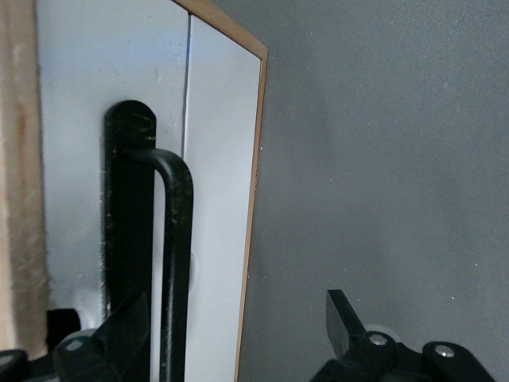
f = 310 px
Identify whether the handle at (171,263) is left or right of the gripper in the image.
left

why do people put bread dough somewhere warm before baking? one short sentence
Warmth helps the yeast make the dough rise.

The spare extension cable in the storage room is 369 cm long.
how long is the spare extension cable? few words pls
369 cm

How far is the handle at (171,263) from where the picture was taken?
13.4 cm

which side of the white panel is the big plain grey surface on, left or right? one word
Right

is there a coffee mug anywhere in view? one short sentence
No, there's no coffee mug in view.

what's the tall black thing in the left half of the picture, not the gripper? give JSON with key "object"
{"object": "handle"}

